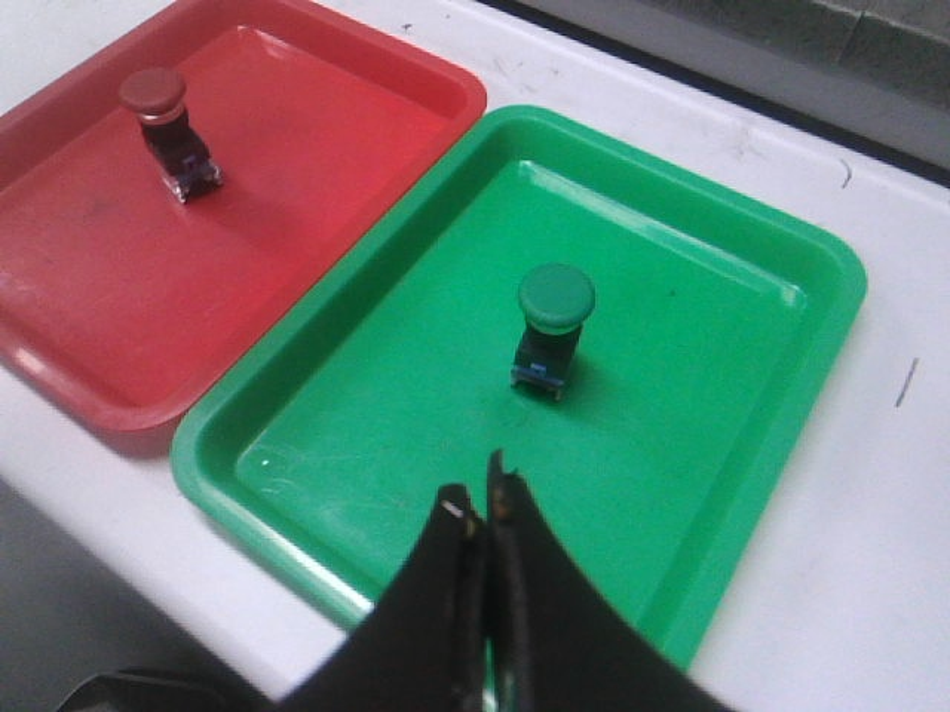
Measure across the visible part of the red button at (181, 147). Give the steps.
Physical span ~ 7.8 cm
Edges: (143, 72), (203, 191)
Span in pixels = sqrt((203 - 143)**2 + (191 - 72)**2) = 133 px
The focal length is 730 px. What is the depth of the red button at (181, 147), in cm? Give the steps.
Depth = focal length * physical span / span in pixels = 730 * 7.8 / 133 = 42.8 cm
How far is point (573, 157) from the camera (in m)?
0.487
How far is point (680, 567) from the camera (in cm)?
34.5
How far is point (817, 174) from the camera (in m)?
0.507
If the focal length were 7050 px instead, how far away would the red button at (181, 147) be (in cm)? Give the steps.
Depth = focal length * physical span / span in pixels = 7050 * 7.8 / 133 = 413.5 cm
